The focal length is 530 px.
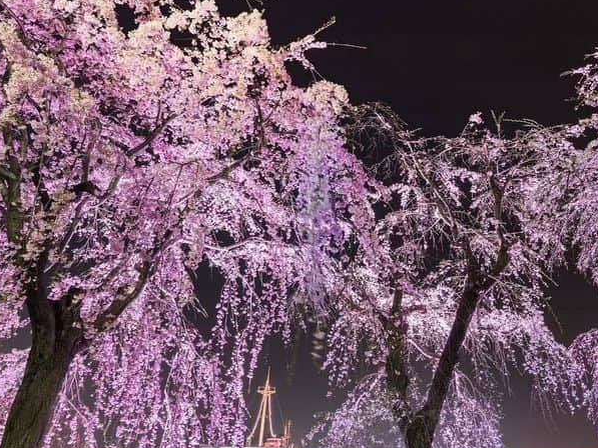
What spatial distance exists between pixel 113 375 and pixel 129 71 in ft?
16.0

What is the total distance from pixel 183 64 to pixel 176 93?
40 cm

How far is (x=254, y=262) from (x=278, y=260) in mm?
487

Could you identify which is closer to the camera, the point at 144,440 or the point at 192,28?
the point at 192,28

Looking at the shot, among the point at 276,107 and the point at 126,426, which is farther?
the point at 126,426

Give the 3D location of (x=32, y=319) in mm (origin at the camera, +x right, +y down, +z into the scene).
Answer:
(-3184, 1155, 7032)

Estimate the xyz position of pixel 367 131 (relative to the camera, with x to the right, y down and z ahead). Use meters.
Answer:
(1.01, -1.35, 7.62)

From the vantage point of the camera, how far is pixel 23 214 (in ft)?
22.6

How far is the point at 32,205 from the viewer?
22.1ft

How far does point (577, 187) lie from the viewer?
749cm

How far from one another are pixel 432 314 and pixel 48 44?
7.23 metres

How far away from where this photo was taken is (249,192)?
827 cm

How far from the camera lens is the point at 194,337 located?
29.3ft

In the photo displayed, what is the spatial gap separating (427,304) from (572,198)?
119 inches

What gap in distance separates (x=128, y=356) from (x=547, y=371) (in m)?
6.72

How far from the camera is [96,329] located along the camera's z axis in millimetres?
7156

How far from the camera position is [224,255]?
872cm

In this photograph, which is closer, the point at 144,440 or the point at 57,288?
the point at 57,288

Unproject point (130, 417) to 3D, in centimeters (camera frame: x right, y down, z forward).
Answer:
(-258, 304, 891)

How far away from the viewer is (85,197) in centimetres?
728

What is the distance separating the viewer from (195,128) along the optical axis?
7517 millimetres
